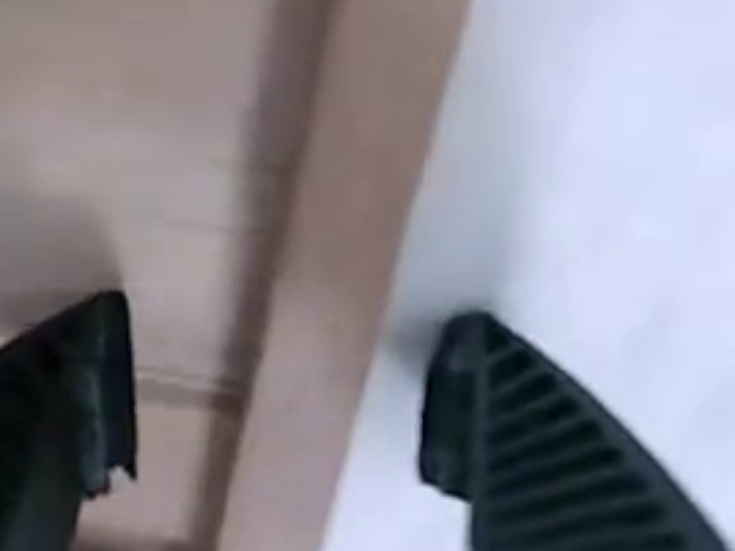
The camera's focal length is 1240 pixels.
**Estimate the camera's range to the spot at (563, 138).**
Around 11.8 centimeters

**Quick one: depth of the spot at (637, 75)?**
Around 11.5 centimeters

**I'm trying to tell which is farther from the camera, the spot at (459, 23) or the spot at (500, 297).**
The spot at (500, 297)

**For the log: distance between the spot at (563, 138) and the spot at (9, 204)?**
Around 5.3 centimeters

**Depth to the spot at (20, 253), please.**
Around 12.3 centimeters

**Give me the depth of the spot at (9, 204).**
Around 12.0 centimeters

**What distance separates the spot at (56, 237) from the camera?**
Around 12.2 centimeters

